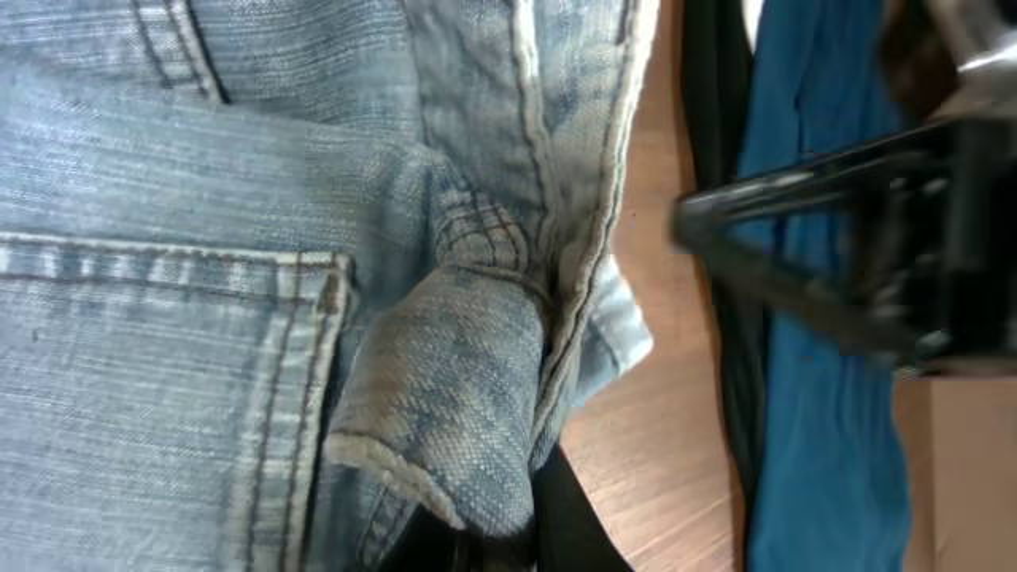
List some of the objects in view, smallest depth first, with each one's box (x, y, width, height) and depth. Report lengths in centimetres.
1. black cloth: [680, 0, 89, 523], 34.0 cm
2. blue cloth: [739, 0, 172, 572], 44.6 cm

